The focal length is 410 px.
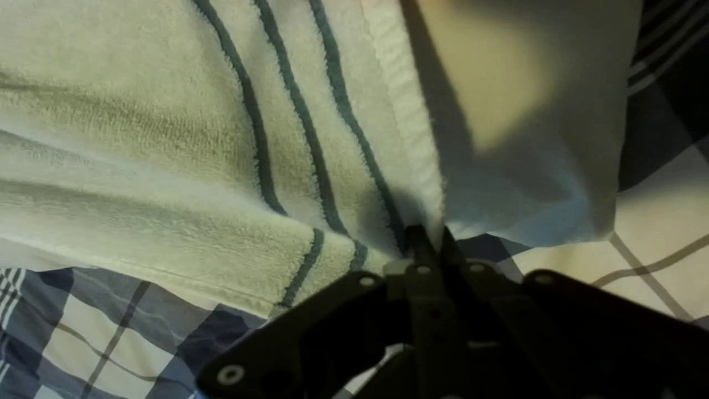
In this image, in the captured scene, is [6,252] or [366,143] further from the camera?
[6,252]

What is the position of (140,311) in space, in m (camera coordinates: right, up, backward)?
(-0.263, -0.132, -0.493)

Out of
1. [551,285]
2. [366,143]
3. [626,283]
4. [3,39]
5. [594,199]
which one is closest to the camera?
[551,285]

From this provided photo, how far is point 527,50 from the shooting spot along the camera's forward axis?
0.191m

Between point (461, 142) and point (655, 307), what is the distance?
0.906ft

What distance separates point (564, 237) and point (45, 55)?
1.081ft

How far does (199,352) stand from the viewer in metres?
0.523

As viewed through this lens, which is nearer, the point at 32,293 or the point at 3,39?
the point at 3,39

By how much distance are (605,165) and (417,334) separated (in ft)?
0.716

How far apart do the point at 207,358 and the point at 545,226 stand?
0.447 metres

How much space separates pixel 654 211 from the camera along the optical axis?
311 mm

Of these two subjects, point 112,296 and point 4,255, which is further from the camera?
point 112,296

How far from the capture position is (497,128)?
216mm

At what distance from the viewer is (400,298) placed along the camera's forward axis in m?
0.121

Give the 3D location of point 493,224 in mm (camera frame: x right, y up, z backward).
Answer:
(92, -15, -273)

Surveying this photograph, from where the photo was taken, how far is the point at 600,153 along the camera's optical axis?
0.242m

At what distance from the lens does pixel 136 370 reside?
57.1cm

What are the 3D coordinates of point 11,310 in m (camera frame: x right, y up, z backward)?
(-0.470, -0.147, -0.552)

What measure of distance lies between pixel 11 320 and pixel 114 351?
6.00 inches

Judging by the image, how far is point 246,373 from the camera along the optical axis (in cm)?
8.5

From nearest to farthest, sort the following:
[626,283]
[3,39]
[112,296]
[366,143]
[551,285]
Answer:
[551,285] → [366,143] → [3,39] → [626,283] → [112,296]

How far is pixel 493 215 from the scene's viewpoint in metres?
0.264
